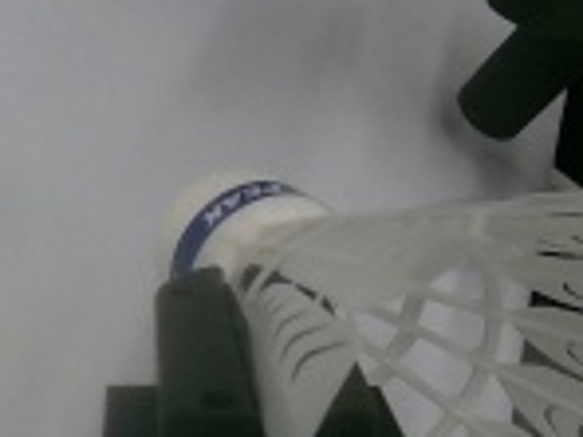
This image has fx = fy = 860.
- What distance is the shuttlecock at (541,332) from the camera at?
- It's about 16.2 centimetres away.
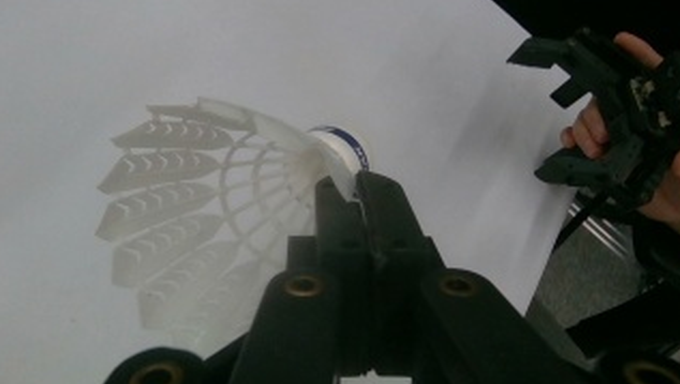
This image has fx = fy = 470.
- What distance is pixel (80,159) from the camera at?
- It's about 28.2 centimetres away.
